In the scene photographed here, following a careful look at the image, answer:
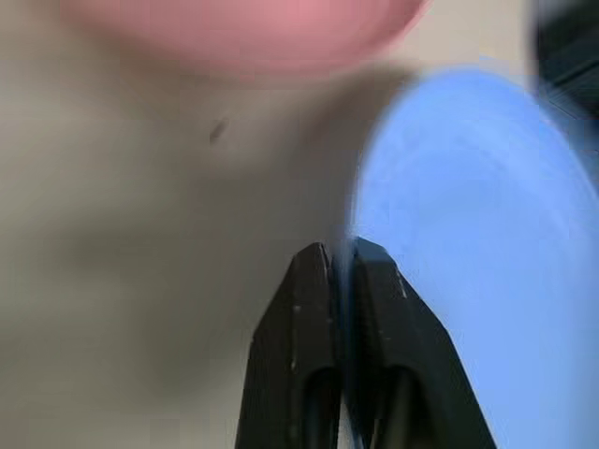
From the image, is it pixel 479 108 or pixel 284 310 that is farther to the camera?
pixel 479 108

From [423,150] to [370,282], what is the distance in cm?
8.9

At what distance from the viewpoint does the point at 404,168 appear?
0.14 meters

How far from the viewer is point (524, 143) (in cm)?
18.0

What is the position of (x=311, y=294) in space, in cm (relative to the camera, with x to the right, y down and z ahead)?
(0.3, 1.3, 7.1)

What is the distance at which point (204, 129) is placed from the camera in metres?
0.14

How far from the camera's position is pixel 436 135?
0.15m

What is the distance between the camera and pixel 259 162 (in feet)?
0.48

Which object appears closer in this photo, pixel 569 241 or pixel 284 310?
pixel 284 310

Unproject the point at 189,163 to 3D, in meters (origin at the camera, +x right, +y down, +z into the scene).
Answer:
(-0.039, -0.023, 0.135)

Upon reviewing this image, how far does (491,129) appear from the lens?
0.550ft

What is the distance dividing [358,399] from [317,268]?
1.04 inches

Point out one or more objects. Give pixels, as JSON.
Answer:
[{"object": "light blue plate", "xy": [468, 235]}]

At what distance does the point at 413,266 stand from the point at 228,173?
75 millimetres

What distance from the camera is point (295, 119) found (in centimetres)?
15.6

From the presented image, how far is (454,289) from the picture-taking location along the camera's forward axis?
0.451 feet
